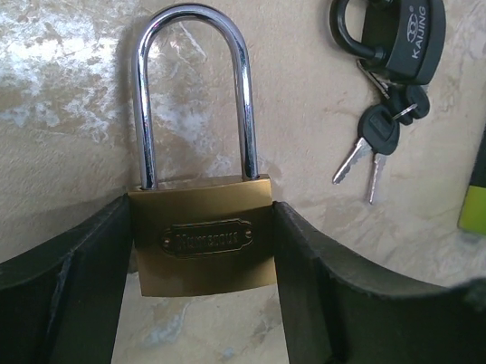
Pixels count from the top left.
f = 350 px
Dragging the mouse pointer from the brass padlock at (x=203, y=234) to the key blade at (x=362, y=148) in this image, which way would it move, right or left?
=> right
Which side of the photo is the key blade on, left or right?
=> right
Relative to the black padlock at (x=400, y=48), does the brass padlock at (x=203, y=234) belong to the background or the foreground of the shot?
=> the foreground
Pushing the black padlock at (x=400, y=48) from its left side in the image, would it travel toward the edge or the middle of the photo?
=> the edge
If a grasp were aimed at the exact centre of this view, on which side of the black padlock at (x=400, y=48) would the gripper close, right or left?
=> left
